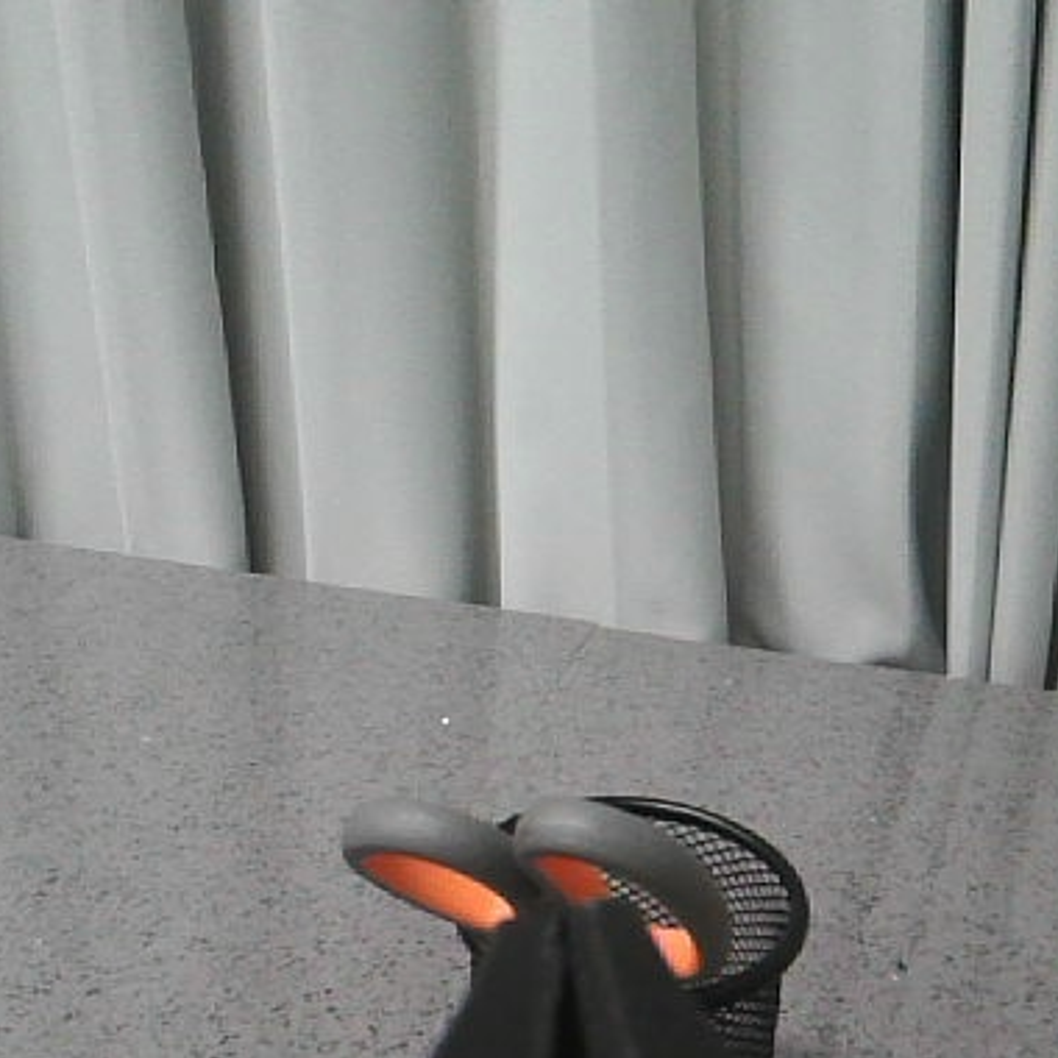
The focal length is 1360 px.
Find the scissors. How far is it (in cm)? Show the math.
Location: (583, 850)
Opposite edges: (347, 823), (727, 909)
Apparent size = √((727 − 347)² + (909 − 823)²) = 390 px
Physical size ≈ 7.5 cm
Depth = focal length × physical size ÷ apparent size = 1360 × 7.5 ÷ 390 = 26.2 cm
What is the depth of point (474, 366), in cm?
74.7
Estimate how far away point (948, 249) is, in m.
0.67
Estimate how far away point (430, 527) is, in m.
0.77
